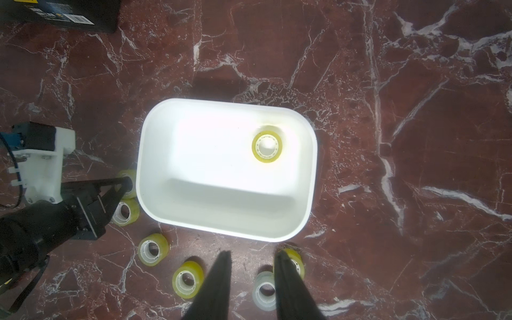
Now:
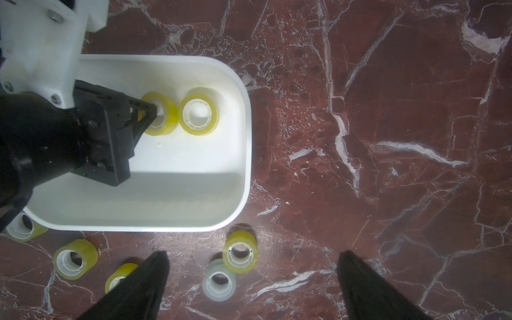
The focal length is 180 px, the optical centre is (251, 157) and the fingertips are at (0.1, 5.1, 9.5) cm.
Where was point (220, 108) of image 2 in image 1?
[285, 143]
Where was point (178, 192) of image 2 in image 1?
[242, 206]
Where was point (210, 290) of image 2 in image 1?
[258, 298]
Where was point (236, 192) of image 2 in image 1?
[293, 214]
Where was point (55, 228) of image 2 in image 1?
[154, 218]
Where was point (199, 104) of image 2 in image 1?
[268, 139]
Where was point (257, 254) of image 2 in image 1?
[302, 273]
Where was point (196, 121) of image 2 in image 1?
[264, 151]
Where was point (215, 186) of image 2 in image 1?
[272, 206]
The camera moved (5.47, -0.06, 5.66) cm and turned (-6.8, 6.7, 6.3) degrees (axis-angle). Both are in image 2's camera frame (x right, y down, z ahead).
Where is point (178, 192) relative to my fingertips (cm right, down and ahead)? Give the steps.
In image 1: (242, 206)
Lens distortion: small
With the camera's turn undone = (242, 206) rotated by (6.8, -6.7, -6.3) degrees = (225, 186)
Shift in x = 225 - 178 = 47 px
Pixels from centre = 225 - 251 = -26 px
Depth = (focal length × move right - pixels from centre × move ahead) / shift = (180 × 5.47 - (-26) × 5.66) / 47 = (984.6 - (-147.16)) / 47 = 1131.76 / 47 = 24.1 cm
Right of the camera ≈ -9.8 cm
Down from the camera ≈ 4.3 cm
From the fingertips = (right, down, depth) - fingertips = (-9.8, 4.3, 24.1) - (0.1, 5.1, 9.5) = (-9.9, -0.8, 14.6) cm
Would the fingertips close on that exact spot? no
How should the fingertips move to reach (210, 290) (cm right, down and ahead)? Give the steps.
In image 1: (258, 298)
Lens distortion: small
With the camera's turn undone = (258, 298) rotated by (6.8, -6.7, -6.3) degrees = (250, 266)
Shift in x = 250 - 210 = 40 px
Pixels from centre = 250 - 251 = -1 px
Depth = (focal length × move right - pixels from centre × move ahead) / shift = (180 × 5.47 - (-1) × 5.66) / 40 = (984.6 - (-5.66)) / 40 = 990.26 / 40 = 24.8 cm
Right of the camera ≈ -5.7 cm
Down from the camera ≈ 17.1 cm
From the fingertips = (right, down, depth) - fingertips = (-5.7, 17.1, 24.8) - (0.1, 5.1, 9.5) = (-5.8, 12.0, 15.3) cm
Would the fingertips close on that exact spot? no
